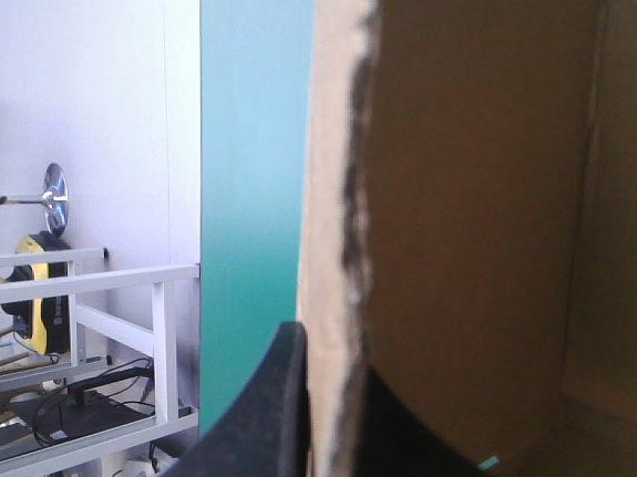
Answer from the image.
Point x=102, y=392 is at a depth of 2.44 m.
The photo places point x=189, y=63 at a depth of 2.12 m.
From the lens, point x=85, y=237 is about 2.97 m away.
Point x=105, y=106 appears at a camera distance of 2.70 m.
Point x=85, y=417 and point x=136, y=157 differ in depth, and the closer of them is point x=85, y=417.
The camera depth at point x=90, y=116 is 2.84 m.
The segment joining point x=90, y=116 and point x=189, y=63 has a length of 1.01 m.
